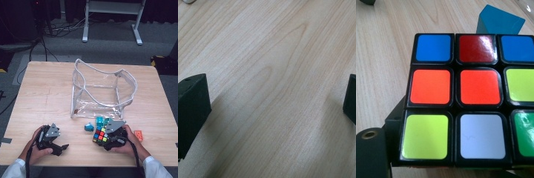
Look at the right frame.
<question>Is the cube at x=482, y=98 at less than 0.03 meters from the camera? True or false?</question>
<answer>false</answer>
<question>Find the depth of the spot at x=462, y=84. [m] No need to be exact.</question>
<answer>~0.07 meters</answer>
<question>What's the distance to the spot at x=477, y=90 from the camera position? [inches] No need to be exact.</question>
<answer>~3 inches</answer>
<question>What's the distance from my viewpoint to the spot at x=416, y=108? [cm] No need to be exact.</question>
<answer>~7 centimeters</answer>
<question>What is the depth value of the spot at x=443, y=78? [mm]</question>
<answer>~75 millimeters</answer>
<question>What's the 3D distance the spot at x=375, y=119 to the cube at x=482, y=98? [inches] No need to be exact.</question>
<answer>~3 inches</answer>
